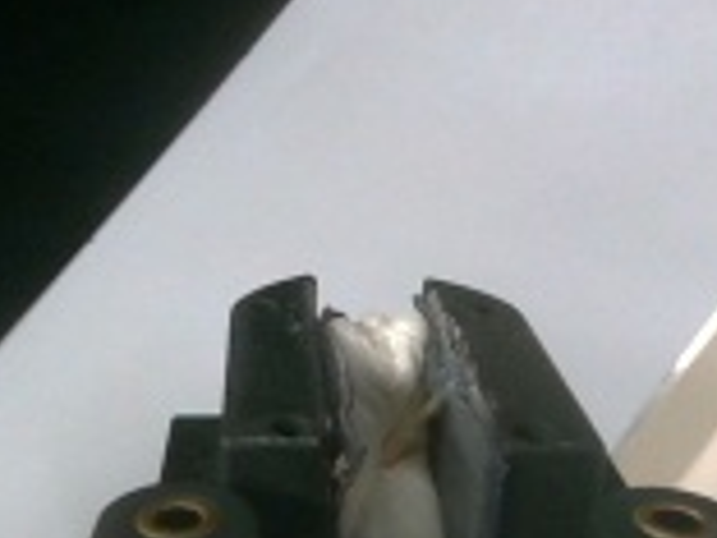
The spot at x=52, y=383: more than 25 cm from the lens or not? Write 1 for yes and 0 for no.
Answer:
1
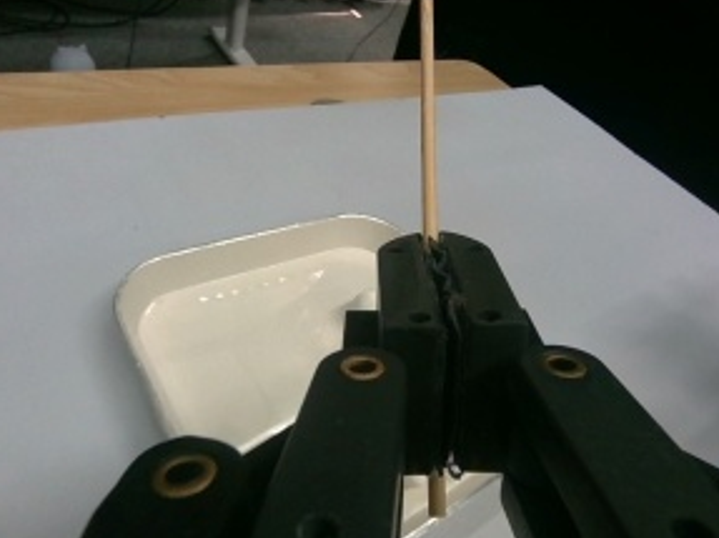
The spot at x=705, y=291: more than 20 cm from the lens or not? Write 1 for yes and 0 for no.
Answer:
1
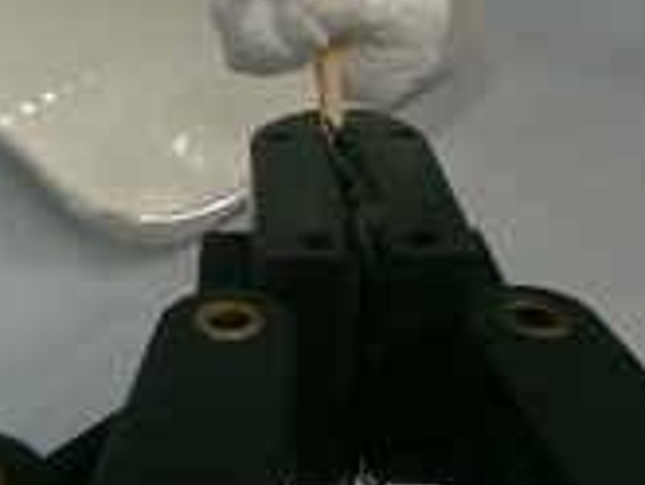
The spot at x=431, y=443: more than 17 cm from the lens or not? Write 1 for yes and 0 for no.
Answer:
0
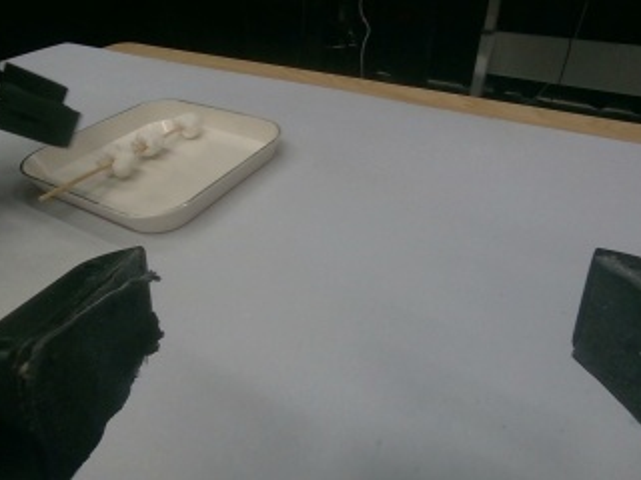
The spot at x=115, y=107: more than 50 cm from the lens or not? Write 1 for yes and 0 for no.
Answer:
0
